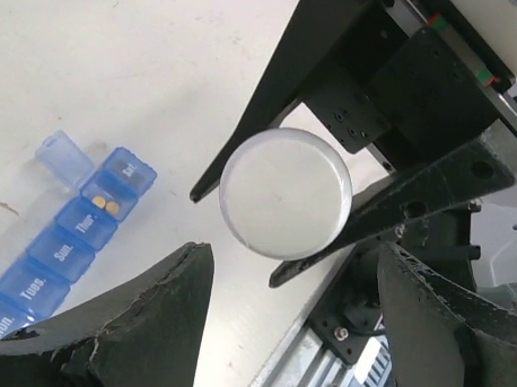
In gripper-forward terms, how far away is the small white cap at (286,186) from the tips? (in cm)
1.3 centimeters.

